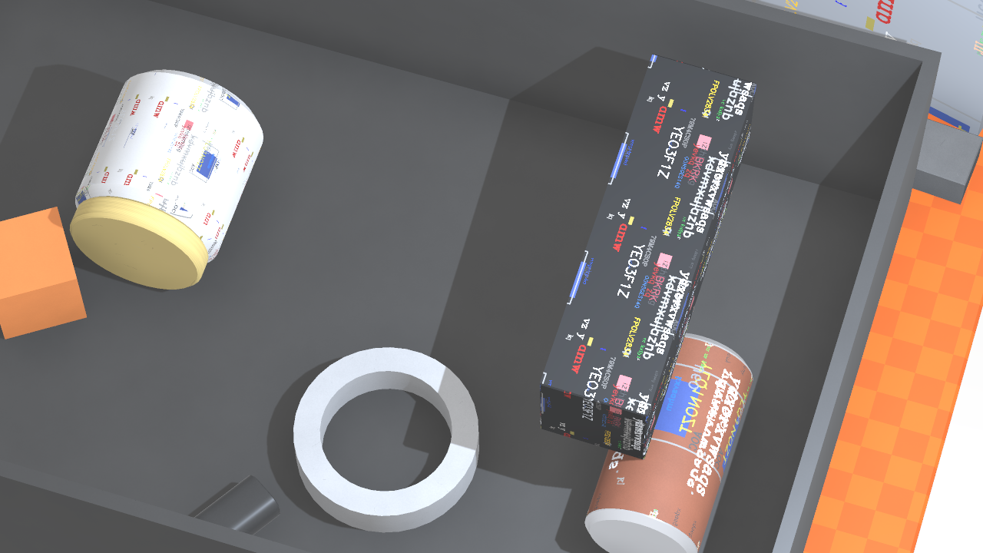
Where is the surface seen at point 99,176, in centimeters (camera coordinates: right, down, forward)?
(-22.7, -5.8, 190.8)

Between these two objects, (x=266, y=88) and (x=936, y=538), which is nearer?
(x=266, y=88)

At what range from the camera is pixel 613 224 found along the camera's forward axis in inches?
71.42

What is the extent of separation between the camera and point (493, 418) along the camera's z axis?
1.92 meters

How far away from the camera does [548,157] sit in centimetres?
200.2

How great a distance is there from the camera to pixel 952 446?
8.688 feet

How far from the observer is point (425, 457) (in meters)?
1.91

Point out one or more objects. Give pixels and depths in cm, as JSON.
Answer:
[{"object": "can", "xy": [675, 458], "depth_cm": 183.8}, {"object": "box", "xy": [647, 256], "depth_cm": 180.7}]

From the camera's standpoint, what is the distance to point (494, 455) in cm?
191.2

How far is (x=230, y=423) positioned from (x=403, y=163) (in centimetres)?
20.0

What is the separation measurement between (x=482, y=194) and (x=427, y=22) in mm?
109

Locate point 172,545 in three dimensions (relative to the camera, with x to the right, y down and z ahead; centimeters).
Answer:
(-16.8, 14.2, 173.5)

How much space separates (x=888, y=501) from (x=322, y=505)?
0.33 m

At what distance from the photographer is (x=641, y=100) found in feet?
6.04

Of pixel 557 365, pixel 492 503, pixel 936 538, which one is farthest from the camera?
pixel 936 538

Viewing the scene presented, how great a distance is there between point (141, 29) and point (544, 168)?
10.59 inches

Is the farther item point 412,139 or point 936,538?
point 936,538

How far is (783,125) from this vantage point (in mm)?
1945
